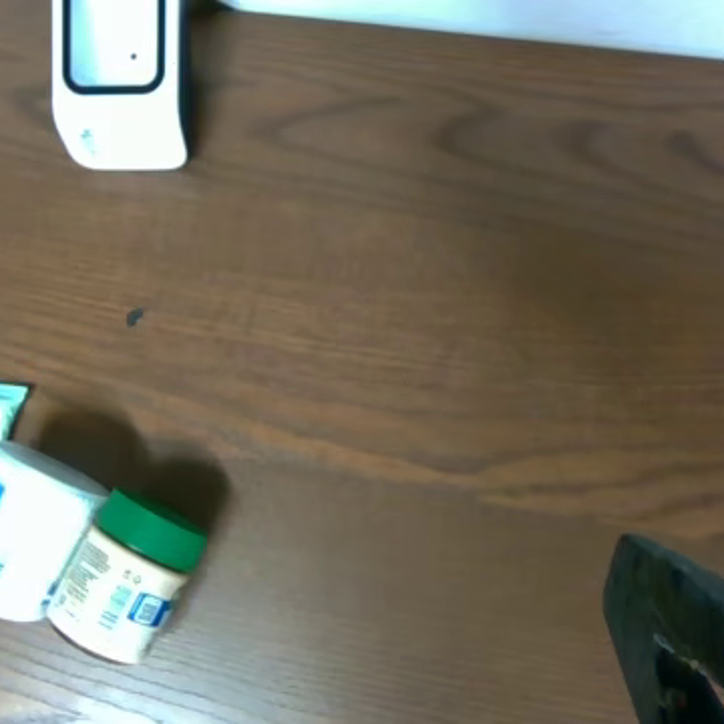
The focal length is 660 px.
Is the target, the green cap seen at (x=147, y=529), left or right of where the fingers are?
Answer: Left, that's it.
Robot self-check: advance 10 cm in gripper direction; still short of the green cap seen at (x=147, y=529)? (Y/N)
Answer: Y.
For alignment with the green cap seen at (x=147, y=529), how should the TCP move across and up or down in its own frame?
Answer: It's 6.8 cm to the left and 17.1 cm down.
